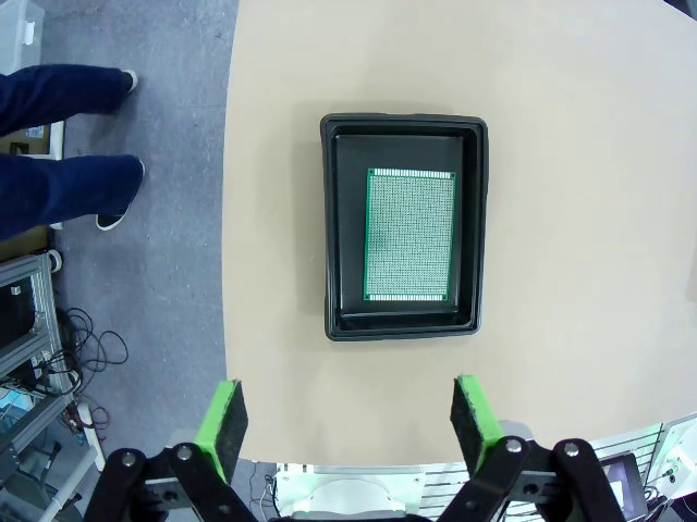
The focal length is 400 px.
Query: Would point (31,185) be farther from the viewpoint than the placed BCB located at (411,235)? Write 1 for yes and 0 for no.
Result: 1
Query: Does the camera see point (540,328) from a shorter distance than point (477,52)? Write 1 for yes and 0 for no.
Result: 0
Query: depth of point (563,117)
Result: 13.0 in.
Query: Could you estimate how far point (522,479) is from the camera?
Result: 3.4 in.
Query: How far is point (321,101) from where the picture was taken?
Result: 12.6 in.
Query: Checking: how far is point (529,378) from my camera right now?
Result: 15.3 in.
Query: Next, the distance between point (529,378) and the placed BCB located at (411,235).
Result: 8.4 in.
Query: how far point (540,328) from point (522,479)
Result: 13.0 in.
